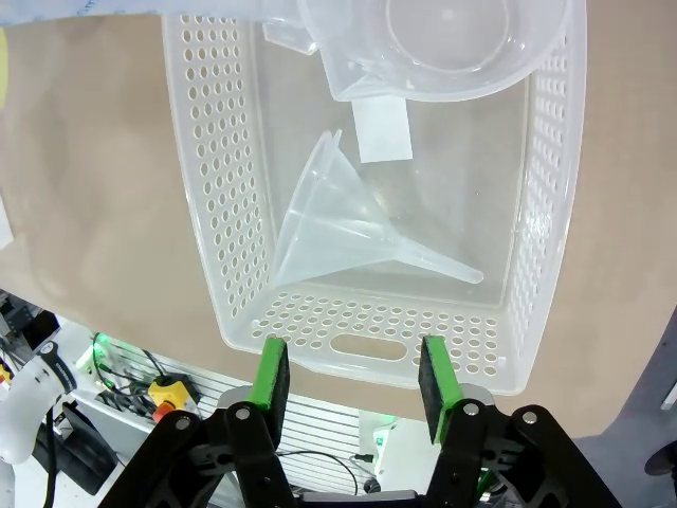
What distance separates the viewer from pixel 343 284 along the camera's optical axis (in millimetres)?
312

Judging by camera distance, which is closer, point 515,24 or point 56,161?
point 515,24

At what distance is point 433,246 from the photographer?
0.272m

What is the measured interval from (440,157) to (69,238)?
0.456m

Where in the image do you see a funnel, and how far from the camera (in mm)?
(349, 228), 286 mm

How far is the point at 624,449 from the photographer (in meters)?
1.343

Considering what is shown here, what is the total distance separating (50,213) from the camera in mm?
407

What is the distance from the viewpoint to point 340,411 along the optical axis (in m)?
0.602

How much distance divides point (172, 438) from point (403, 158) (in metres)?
0.217

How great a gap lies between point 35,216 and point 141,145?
28.4 centimetres

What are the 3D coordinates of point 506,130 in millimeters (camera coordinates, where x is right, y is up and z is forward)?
(105, 81, 219)

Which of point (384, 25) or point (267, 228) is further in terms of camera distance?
point (267, 228)

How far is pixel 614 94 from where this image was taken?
18.2cm

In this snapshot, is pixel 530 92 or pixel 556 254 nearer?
pixel 556 254

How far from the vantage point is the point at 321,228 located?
0.293 m

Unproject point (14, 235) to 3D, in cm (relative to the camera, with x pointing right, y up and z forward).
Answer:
(-54.8, 4.0, 47.6)

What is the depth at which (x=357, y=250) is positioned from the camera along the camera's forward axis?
11.53 inches

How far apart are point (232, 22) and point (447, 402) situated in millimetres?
254
